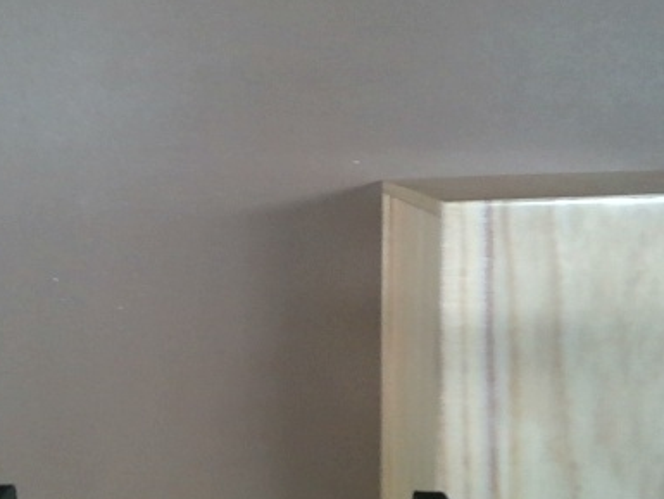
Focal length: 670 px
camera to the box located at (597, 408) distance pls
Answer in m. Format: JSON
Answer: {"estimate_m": 0.447}
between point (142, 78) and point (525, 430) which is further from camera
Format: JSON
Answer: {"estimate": "point (142, 78)"}
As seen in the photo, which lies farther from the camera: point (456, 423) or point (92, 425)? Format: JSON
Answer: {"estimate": "point (92, 425)"}
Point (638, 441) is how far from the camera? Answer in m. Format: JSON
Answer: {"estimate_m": 0.454}
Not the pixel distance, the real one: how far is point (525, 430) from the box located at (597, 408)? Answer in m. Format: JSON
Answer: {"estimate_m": 0.048}
